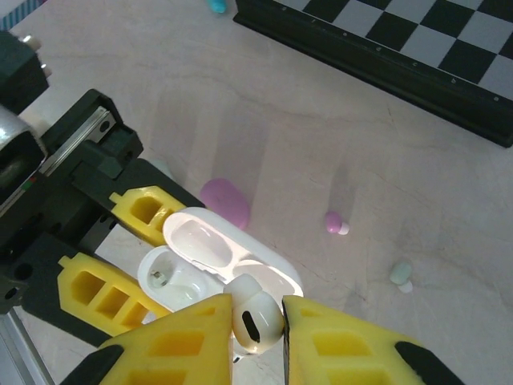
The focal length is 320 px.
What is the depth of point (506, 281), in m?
0.277
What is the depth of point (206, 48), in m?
0.413
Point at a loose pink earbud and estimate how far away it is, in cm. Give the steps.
Position in the image: (333, 222)
Edges: (325, 214), (344, 233)
Span in the image = sqrt((344 - 325)**2 + (233 - 214)**2) = 27 px
Real span ~ 2.5 cm
Depth = focal length * real span / span in the image = 320 * 2.5 / 27 = 29.6 cm
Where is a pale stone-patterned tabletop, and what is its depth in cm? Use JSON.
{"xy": [337, 112], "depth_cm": 35.4}
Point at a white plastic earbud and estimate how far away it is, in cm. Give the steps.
Position in the image: (258, 317)
Edges: (235, 277), (270, 347)
Span in the image = sqrt((270 - 235)**2 + (347 - 277)**2) = 78 px
Real span ~ 2.2 cm
Depth = focal length * real span / span in the image = 320 * 2.2 / 78 = 9.0 cm
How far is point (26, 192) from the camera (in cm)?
11.7
